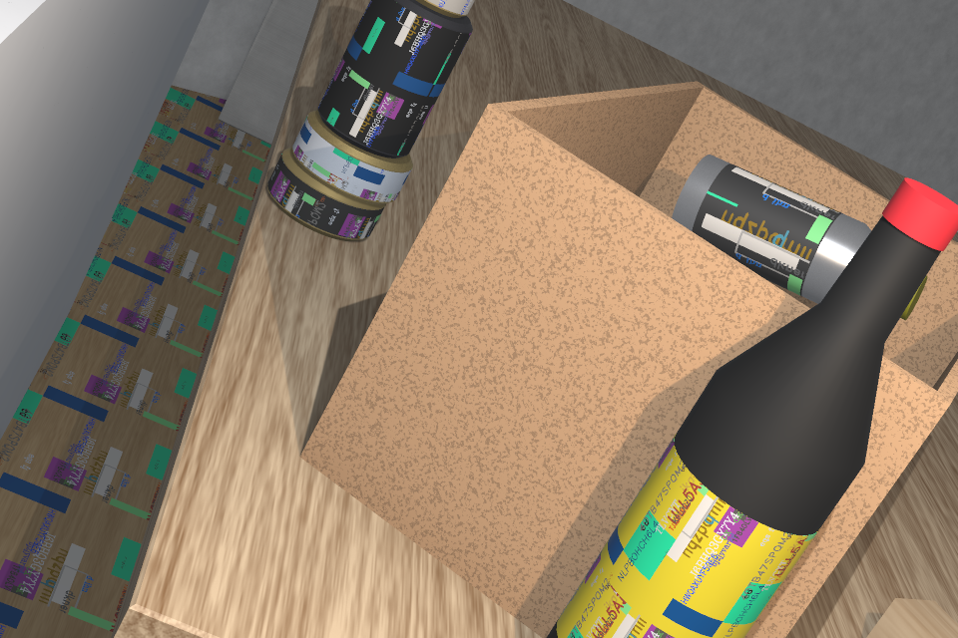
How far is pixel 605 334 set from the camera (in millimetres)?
765

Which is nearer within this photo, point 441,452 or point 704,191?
point 441,452

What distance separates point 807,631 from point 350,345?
1.098ft

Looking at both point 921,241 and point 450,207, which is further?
point 450,207

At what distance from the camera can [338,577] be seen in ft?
2.506

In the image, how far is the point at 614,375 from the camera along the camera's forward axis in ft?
2.517

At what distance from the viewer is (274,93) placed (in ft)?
12.804

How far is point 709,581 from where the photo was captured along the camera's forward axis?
2.243ft

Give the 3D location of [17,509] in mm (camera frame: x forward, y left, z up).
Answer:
(2174, 638, -264)

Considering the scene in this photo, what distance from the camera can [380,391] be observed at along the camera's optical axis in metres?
0.820

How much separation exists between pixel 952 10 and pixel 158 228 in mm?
3228

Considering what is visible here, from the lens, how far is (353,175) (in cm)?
111.5

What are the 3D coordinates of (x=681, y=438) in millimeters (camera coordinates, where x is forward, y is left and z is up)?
(697, -90, -53)

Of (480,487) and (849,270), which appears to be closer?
(849,270)

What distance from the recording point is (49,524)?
2.180 meters

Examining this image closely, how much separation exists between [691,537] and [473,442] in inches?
6.21

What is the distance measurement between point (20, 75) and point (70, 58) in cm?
17.3
